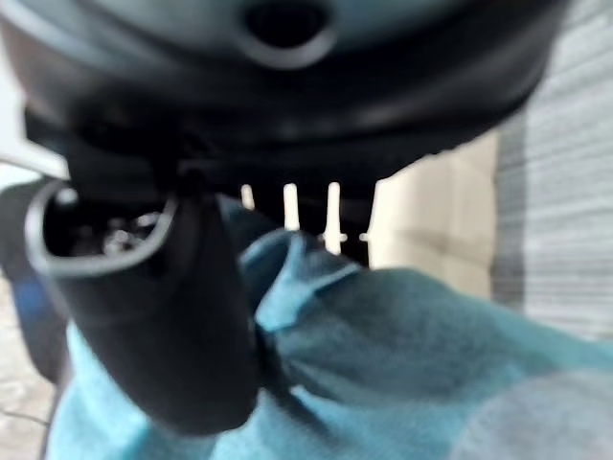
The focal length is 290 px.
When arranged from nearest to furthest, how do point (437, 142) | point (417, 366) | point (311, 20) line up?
1. point (311, 20)
2. point (437, 142)
3. point (417, 366)

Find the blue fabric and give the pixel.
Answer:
(382, 363)

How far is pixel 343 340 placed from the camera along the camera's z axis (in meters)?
0.093

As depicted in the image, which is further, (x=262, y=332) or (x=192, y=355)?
(x=262, y=332)

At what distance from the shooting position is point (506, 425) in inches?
3.20

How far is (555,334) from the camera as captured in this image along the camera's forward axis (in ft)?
0.309

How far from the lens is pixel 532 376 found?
3.31 inches

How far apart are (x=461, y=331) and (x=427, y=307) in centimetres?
1.2

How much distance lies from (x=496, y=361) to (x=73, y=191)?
118mm

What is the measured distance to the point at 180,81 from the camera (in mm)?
46

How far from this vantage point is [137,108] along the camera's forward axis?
1.94 inches

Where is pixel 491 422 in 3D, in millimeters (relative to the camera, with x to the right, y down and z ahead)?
(53, 52, 83)

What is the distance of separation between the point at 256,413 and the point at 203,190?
7.8 centimetres

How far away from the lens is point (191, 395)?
2.88 inches

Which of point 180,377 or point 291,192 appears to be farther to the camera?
point 291,192

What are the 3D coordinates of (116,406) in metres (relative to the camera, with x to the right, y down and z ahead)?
(-0.068, 0.060, 0.103)

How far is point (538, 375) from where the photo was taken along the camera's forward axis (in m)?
0.084

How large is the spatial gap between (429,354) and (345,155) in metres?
0.068
